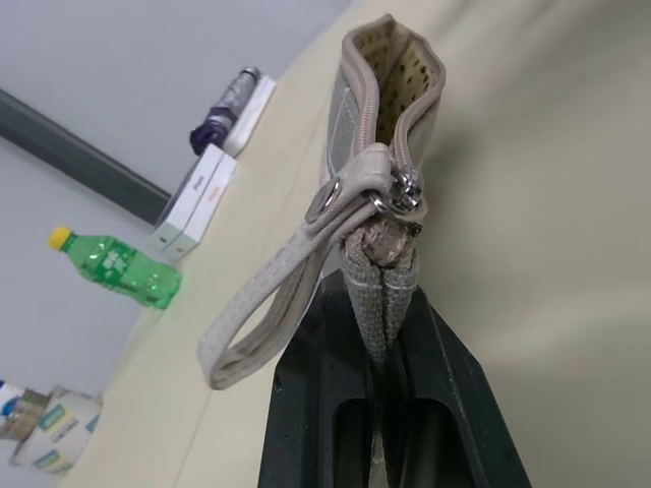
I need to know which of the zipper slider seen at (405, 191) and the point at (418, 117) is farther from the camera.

Farther: the point at (418, 117)

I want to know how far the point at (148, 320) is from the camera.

The depth is 0.542 m.

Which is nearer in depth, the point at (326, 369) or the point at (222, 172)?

The point at (326, 369) is in front.

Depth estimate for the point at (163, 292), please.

Looks like 0.492 m.

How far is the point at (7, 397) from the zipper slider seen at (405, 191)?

Straight line: 0.548 m.

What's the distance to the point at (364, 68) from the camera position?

I'd estimate 0.103 m.

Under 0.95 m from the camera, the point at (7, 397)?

yes

